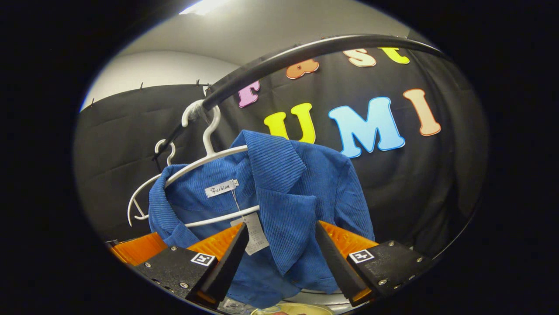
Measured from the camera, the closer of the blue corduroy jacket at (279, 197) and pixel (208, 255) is pixel (208, 255).
